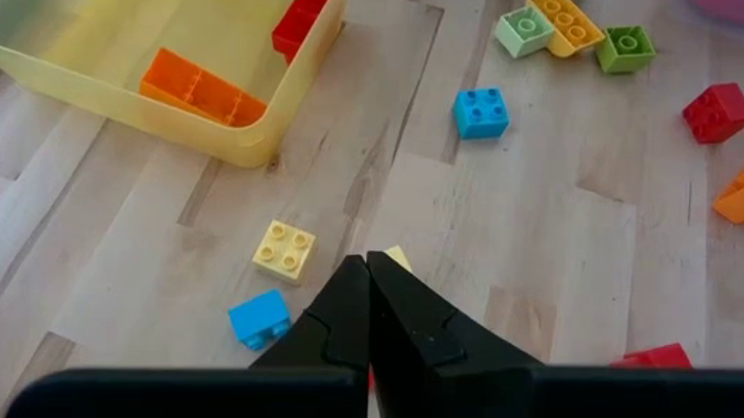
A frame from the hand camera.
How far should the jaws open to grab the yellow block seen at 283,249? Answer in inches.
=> 1.2 in.
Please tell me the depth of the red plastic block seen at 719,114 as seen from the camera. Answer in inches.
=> 12.7 in.
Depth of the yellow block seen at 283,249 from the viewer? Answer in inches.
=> 11.6 in.
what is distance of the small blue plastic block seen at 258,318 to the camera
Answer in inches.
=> 10.4 in.
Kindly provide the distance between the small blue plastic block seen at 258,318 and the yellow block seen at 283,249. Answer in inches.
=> 1.9 in.
